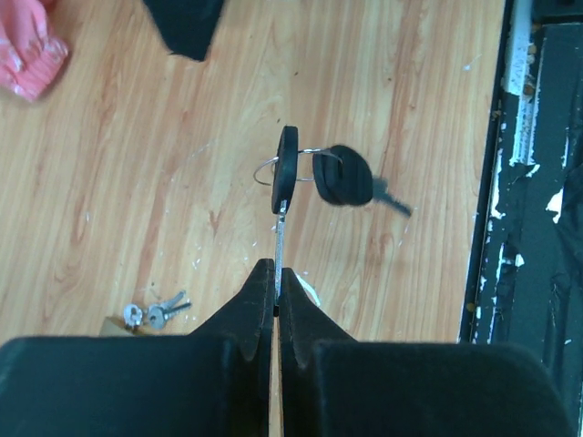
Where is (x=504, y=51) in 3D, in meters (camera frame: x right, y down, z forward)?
(0.153, -0.121, 0.288)

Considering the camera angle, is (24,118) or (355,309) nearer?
(355,309)

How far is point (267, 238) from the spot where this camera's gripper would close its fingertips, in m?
0.173

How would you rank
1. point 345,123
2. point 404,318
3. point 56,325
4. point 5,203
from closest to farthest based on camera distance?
1. point 404,318
2. point 345,123
3. point 56,325
4. point 5,203

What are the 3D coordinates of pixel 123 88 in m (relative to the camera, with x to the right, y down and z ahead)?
(-0.178, -0.137, 0.409)

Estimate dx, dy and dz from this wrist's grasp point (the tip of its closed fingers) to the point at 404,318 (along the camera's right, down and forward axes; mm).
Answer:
(84, 49, 126)

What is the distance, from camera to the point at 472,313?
262 millimetres

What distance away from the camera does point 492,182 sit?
27.4cm

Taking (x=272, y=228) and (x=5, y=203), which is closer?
(x=272, y=228)

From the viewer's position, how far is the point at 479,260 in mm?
267

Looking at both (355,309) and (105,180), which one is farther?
(105,180)

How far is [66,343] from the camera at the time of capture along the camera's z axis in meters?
0.033

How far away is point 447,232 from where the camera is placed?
0.908 feet

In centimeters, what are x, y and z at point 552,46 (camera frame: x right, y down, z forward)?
(18.1, -11.9, 27.8)

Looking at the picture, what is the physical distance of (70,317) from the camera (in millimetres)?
375

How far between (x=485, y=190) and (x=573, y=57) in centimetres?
10.8

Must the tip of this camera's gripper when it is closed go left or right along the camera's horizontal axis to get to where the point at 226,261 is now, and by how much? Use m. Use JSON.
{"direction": "left", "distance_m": 0.049}

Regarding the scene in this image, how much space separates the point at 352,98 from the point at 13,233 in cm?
39.2

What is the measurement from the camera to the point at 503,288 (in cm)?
25.9

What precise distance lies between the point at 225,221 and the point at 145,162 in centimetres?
11.2

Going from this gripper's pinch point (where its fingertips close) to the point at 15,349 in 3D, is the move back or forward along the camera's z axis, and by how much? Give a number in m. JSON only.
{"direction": "back", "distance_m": 0.116}

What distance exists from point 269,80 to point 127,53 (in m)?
0.179

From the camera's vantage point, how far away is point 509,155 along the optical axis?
10.76 inches

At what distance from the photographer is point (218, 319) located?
0.291 ft

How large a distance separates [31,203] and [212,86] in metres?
0.246

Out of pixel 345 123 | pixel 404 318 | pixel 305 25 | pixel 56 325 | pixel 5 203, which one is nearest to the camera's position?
pixel 404 318
